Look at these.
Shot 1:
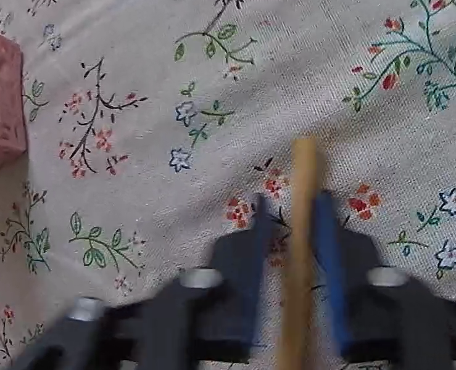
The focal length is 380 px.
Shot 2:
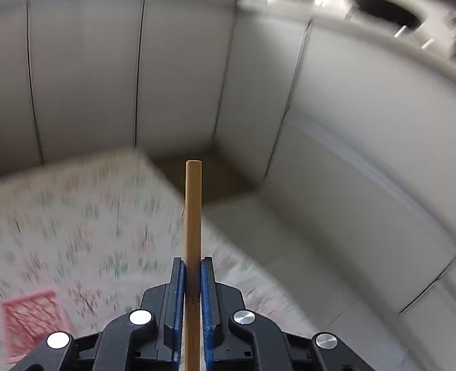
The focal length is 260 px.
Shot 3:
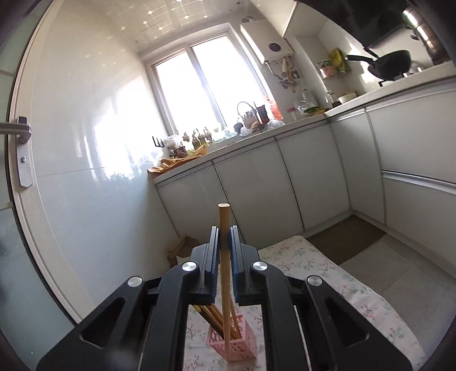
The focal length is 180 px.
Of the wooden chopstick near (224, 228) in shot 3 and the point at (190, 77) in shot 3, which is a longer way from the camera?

The point at (190, 77) in shot 3 sits farther back.

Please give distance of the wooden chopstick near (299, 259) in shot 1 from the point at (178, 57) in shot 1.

It comes to 9.0 cm.

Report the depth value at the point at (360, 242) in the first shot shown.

9.6 cm, roughly.

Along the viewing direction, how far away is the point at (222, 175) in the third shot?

About 102.5 cm from the camera.

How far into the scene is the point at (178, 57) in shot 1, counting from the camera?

Maybe 14.6 cm.

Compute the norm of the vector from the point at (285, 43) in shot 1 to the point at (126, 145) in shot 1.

I get 7.6 cm.

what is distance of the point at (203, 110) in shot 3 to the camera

The depth is 161.1 cm.

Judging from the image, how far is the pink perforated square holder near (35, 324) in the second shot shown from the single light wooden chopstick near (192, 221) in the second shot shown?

Around 32.3 cm, point to point.

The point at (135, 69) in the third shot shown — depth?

Its depth is about 126.3 cm.

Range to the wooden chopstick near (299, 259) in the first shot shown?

I'd estimate 12.2 cm.

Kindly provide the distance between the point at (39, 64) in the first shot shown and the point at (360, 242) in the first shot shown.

Around 17.9 cm, point to point.

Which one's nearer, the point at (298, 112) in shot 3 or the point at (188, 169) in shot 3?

Closer: the point at (188, 169) in shot 3

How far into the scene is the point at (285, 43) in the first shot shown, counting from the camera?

It's roughly 12.9 cm from the lens.

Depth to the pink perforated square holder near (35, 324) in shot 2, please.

25.0 cm.

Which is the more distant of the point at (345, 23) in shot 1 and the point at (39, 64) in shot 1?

The point at (39, 64) in shot 1 is the more distant one.

